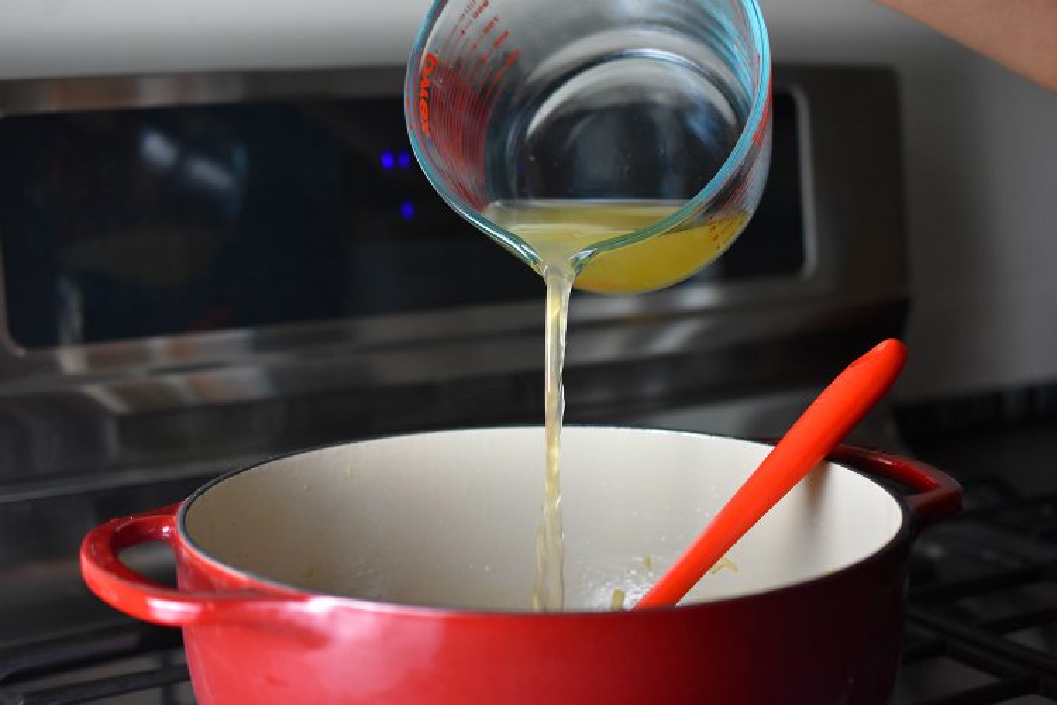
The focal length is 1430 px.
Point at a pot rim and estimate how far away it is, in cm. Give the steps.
Position in the image: (464, 611)
Edge pixels: (188, 549), (909, 537)
Size in the image = √((909 − 188)² + (549 − 537)²) = 721 px
Actual size ≈ 23.7 cm
Distance = focal length × actual size / size in the image = 1430 × 23.7 / 721 = 47.0 cm
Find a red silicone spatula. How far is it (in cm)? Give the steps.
Position in the image: (784, 467)
Edge pixels: (643, 608), (899, 343)
Size in the image = √((899 − 643)² + (608 − 343)²) = 368 px
Actual size ≈ 15.1 cm
Distance = focal length × actual size / size in the image = 1430 × 15.1 / 368 = 58.7 cm
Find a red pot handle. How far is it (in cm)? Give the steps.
Position in the image: (174, 599)
Edge pixels: (81, 549), (323, 633)
Size in the image = √((323 − 81)² + (633 − 549)²) = 256 px
Actual size ≈ 8.5 cm
Distance = focal length × actual size / size in the image = 1430 × 8.5 / 256 = 47.5 cm
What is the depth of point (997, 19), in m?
0.656
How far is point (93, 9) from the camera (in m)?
0.780
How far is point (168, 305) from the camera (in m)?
0.762
